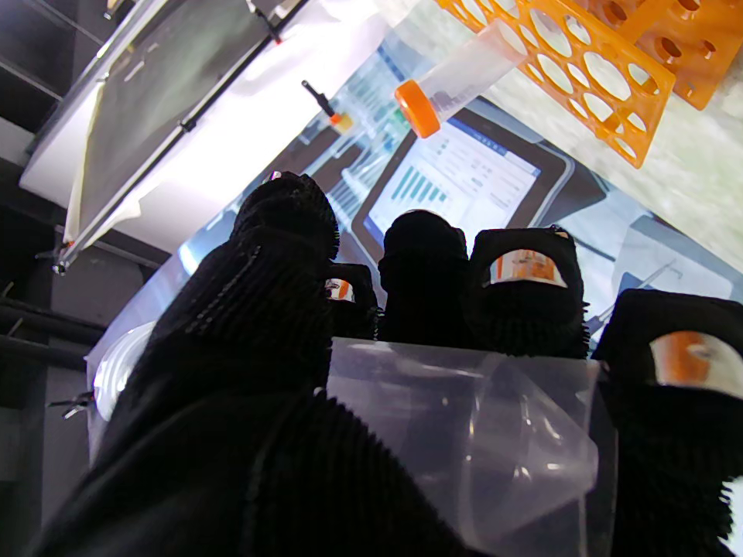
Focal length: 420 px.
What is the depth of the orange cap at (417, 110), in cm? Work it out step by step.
Real span ≈ 3.3 cm
Opposite edges: (401, 84), (432, 133)
Span in the image = √((432 - 401)² + (133 - 84)²) = 58 px
Depth = focal length × real span / span in the image = 420 × 3.3 / 58 = 23.9 cm
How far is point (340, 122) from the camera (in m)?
1.02
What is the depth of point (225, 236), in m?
1.13
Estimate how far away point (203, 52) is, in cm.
155.9
